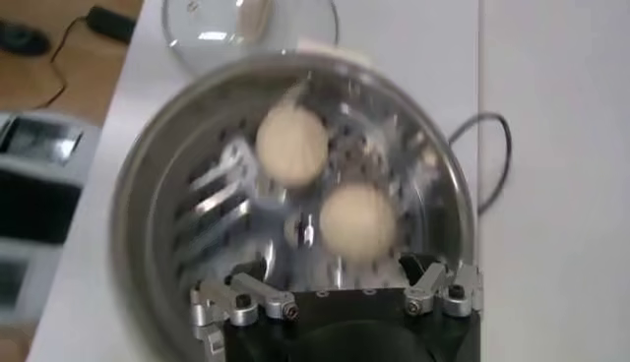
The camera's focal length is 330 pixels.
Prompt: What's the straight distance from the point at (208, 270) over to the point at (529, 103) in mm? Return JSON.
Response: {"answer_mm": 623}

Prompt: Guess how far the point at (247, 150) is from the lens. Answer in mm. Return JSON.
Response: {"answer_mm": 331}

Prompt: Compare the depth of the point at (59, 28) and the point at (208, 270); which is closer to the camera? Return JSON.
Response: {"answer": "point at (208, 270)"}

